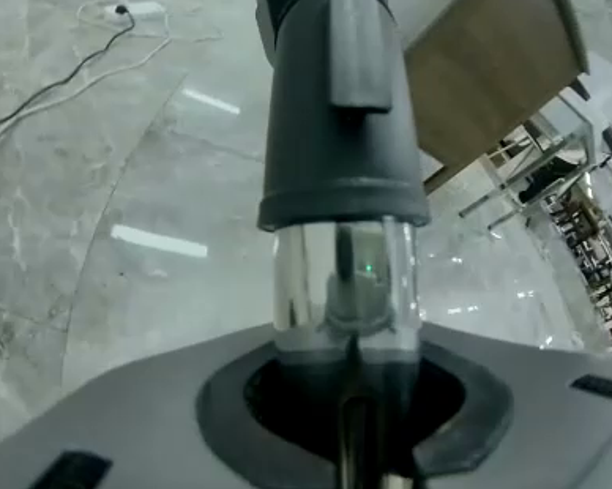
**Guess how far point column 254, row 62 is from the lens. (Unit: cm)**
Maybe 71.2 cm.

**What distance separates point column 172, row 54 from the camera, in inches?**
Looks like 20.4 in.

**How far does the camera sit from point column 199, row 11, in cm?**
Depth: 68.9 cm.

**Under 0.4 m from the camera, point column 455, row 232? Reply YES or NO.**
NO

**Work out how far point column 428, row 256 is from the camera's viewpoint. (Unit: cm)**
72.8 cm or so.

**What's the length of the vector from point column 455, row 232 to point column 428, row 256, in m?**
Straight line: 0.334 m.

